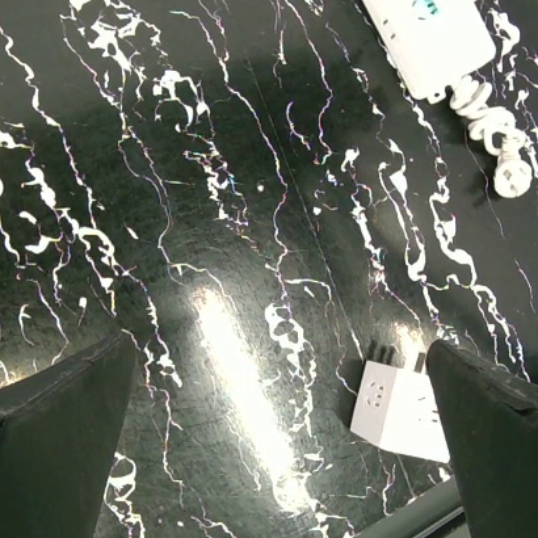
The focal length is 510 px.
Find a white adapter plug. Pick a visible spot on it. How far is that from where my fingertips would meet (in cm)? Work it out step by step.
Where the fingertips would meet: pixel (282, 352), depth ≈ 14.9 cm
White adapter plug: pixel (396, 415), depth ≈ 36.3 cm
Ahead = object depth - fingertip depth = 36.3 - 14.9 = 21.4 cm
Right of the fingertips ≈ 7.8 cm
Down from the fingertips ≈ 7.3 cm
Straight-line distance = √(ahead² + right² + down²) = √(21.4² + 7.8² + 7.3²) = 23.9 cm
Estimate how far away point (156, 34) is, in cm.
37.6
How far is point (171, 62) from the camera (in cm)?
37.9
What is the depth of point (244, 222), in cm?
39.2
